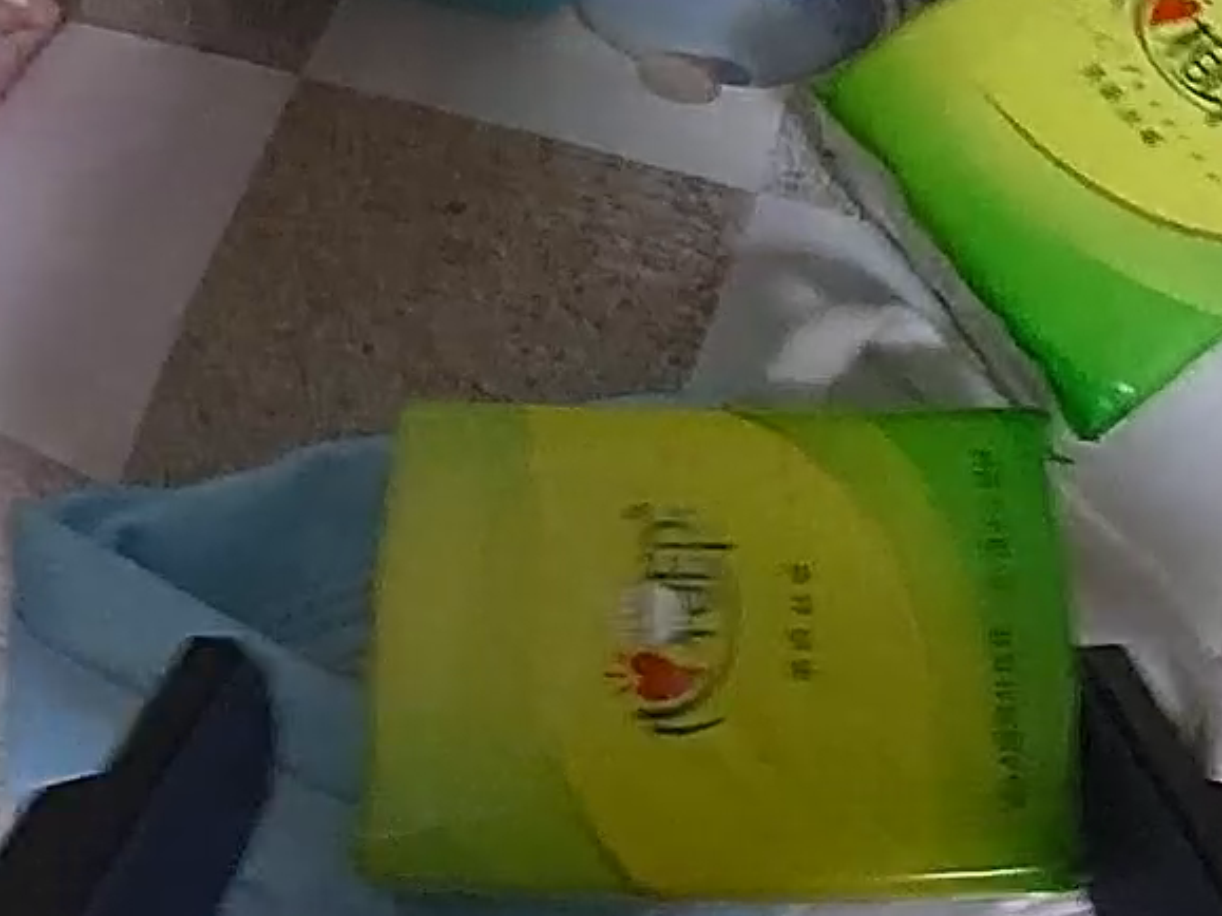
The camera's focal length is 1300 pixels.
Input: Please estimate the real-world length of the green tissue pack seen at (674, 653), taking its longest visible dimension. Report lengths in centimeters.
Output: 6 cm
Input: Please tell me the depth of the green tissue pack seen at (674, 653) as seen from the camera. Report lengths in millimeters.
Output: 108 mm
